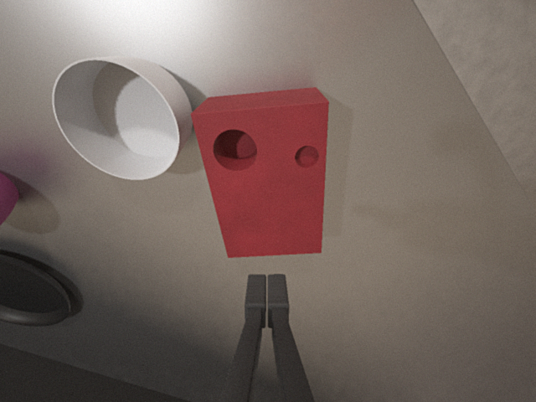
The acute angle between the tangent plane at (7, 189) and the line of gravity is 20 degrees.
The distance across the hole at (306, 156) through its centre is 2 cm.
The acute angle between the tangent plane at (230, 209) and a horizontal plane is 0 degrees.
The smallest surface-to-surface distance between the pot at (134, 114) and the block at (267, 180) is 2 cm.
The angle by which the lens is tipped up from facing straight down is 34 degrees.
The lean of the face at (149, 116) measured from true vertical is 90 degrees.
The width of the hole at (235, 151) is 4 cm.
